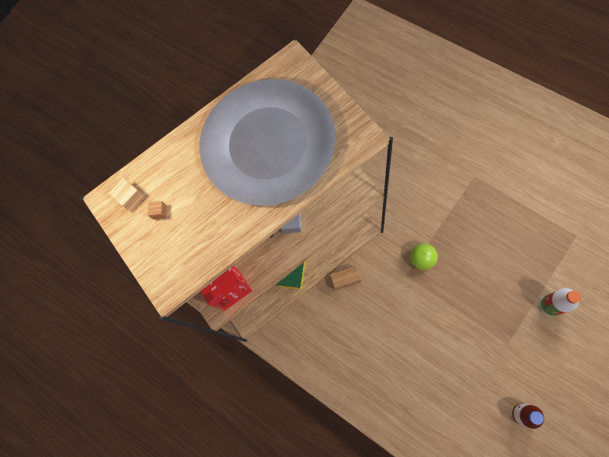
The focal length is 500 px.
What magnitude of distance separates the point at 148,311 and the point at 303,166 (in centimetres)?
148.6

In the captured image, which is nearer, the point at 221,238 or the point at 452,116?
the point at 221,238

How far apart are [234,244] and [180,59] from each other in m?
1.875

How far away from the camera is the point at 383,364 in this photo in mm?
1402

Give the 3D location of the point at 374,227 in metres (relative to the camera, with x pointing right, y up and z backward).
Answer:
(0.207, 0.003, -1.497)

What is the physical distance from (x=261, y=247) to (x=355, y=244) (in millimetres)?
383

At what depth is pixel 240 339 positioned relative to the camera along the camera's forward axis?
4.581 ft

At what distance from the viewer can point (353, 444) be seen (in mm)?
1910

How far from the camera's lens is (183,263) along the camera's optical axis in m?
0.893

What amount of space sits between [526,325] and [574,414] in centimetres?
24.7

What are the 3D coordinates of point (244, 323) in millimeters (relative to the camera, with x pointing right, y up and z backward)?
(-174, -275, -1465)

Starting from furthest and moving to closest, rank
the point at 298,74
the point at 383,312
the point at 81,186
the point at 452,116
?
the point at 81,186, the point at 452,116, the point at 383,312, the point at 298,74

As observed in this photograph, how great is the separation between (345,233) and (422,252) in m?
0.234

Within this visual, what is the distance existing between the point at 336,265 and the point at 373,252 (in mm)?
118

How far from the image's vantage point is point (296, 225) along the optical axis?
1.167 meters

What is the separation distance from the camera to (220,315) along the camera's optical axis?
1.170 meters

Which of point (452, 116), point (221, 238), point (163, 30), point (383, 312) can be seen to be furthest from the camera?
point (163, 30)

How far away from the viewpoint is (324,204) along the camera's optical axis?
3.981 feet

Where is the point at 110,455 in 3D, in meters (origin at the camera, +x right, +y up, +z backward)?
(-0.771, -0.901, -2.007)

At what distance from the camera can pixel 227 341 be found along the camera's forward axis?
2075 millimetres

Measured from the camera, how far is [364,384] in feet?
4.573

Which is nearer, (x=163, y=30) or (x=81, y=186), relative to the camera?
(x=81, y=186)
